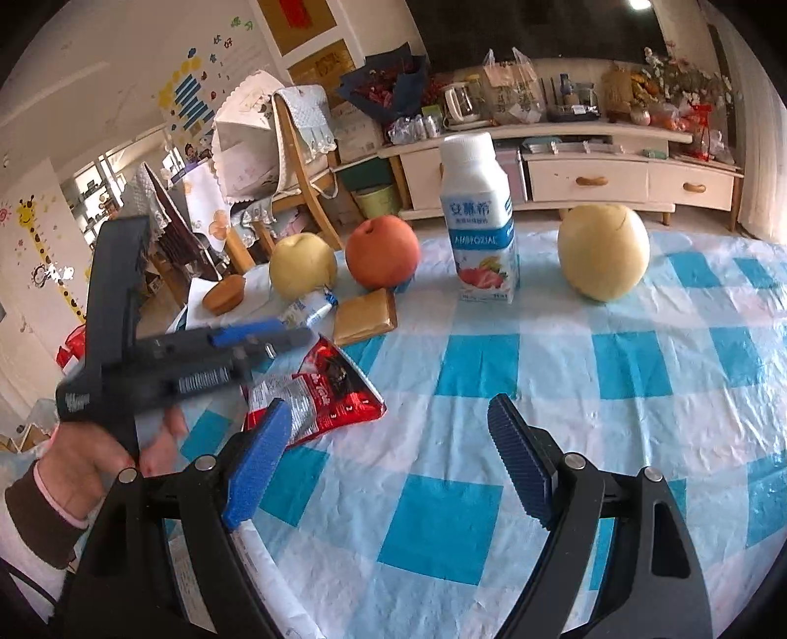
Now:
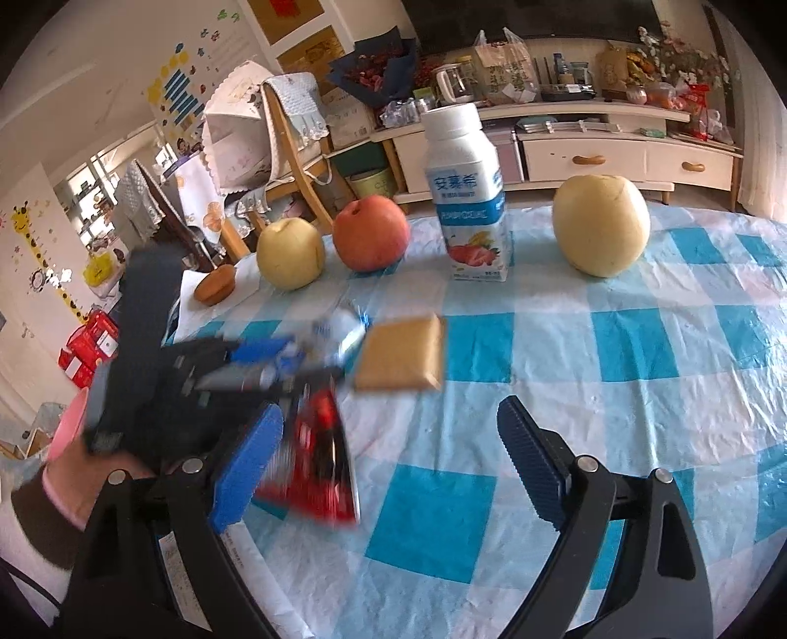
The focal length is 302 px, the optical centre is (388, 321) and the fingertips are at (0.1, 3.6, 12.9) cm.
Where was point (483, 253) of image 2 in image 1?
[492, 277]
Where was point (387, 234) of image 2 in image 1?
[400, 254]
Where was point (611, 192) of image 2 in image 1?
[614, 222]
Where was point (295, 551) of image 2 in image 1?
[308, 557]
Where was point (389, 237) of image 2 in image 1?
[402, 258]
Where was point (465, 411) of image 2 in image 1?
[473, 425]
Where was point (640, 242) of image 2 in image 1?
[639, 268]
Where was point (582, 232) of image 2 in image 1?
[585, 259]
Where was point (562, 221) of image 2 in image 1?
[567, 249]
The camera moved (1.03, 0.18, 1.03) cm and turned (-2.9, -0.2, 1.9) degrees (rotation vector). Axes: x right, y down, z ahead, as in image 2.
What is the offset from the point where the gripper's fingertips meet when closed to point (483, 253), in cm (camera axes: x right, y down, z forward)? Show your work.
In image 1: (492, 277)
Lens distortion: small
Without the rotation = (492, 277) rotated by (2.9, 0.2, -1.9) degrees = (492, 258)
Disparity in x = 492 - 483 = 9 px, too small to triangulate
Depth by eye ≈ 21.2 cm
Right of the camera ≈ 7.0 cm
Down from the camera ≈ -5.0 cm
Offset = (right, down, depth) - fingertips = (7.0, -5.0, 21.2) - (0.1, 3.6, 12.9) = (6.9, -8.6, 8.3) cm
Between the fingers? no
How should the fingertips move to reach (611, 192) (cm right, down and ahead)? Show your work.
In image 1: (614, 222)
Lens distortion: too large to triangulate
Depth by eye ≈ 14.3 cm
Right of the camera ≈ 14.5 cm
Down from the camera ≈ -8.4 cm
Offset = (right, down, depth) - fingertips = (14.5, -8.4, 14.3) - (0.1, 3.6, 12.9) = (14.4, -12.0, 1.4) cm
Between the fingers? no
